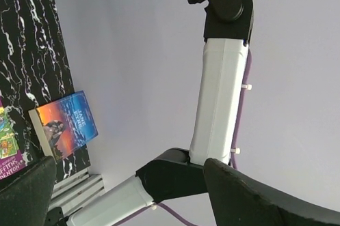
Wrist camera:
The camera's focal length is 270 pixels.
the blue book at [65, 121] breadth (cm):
14
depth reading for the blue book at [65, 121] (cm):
72
